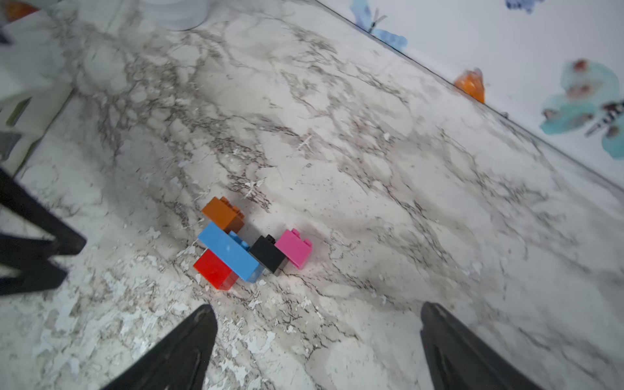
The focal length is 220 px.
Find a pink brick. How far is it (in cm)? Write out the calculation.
Pixel: (295, 248)
Endpoints: (281, 236), (308, 257)
Size in the image = sqrt((308 - 281)^2 + (257 - 236)^2) = 34 px
True size: about 3.1 cm
Depth = focal length * true size / size in the image = 220 * 3.1 / 34 = 20.1 cm
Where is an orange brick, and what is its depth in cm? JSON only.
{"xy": [224, 214], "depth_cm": 21.8}
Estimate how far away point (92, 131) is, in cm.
28.6
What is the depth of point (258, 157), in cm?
28.1
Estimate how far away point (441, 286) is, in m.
0.23
